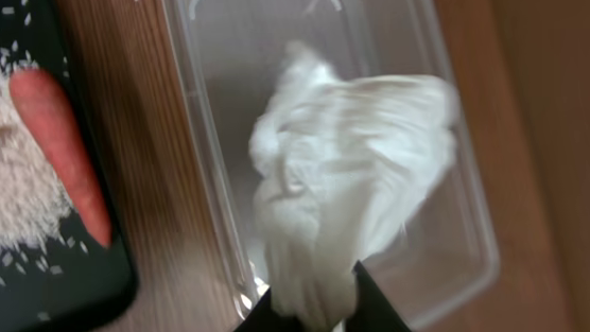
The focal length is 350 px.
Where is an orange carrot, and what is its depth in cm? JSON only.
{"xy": [38, 97], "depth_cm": 22.5}
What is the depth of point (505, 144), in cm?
42.8
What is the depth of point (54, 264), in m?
0.238
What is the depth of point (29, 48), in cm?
24.6
